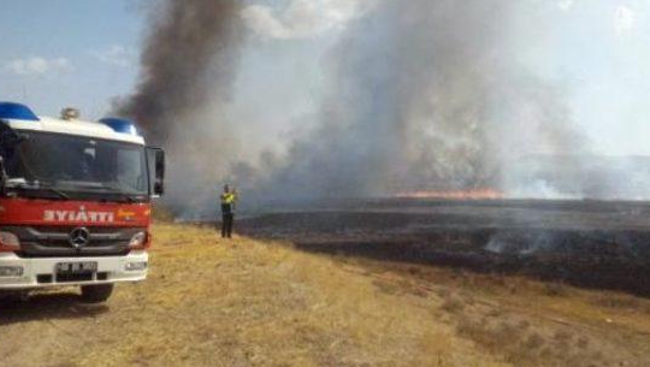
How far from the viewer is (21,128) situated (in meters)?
10.3

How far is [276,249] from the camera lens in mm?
24696

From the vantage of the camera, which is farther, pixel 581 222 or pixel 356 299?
pixel 581 222

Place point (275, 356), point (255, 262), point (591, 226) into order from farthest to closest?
point (591, 226), point (255, 262), point (275, 356)

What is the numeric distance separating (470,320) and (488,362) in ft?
16.0

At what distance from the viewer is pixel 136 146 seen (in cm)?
1165

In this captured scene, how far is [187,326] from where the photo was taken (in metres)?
11.2

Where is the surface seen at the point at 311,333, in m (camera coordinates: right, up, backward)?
(-0.23, -2.49, -11.36)

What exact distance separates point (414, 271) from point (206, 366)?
24.4 m

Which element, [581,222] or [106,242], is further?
[581,222]

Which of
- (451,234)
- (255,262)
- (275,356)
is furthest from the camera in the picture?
(451,234)

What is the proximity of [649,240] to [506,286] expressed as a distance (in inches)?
1135

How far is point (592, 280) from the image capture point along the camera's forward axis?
107ft

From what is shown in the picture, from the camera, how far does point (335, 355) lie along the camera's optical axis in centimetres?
1029

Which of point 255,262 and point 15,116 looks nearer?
point 15,116

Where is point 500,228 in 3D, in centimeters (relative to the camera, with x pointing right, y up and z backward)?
(1571, -399, -6147)

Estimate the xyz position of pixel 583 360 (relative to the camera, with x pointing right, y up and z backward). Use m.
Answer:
(5.78, -3.96, -15.36)

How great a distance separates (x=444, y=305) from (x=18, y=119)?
12183 mm

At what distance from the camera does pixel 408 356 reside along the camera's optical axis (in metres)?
11.1

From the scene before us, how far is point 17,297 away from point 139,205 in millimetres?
3463

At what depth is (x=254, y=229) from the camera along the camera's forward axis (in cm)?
5796

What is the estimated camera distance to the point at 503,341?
1492 cm

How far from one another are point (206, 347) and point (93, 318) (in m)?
2.52
